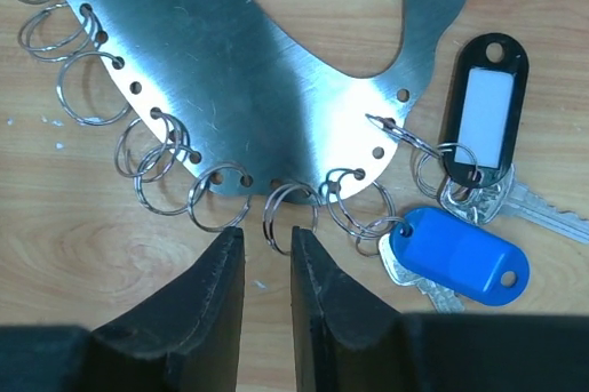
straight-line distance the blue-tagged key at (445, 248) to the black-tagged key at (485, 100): 4.8 centimeters
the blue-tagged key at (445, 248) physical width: 2.2 centimeters
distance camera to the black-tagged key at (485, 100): 15.2 centimeters
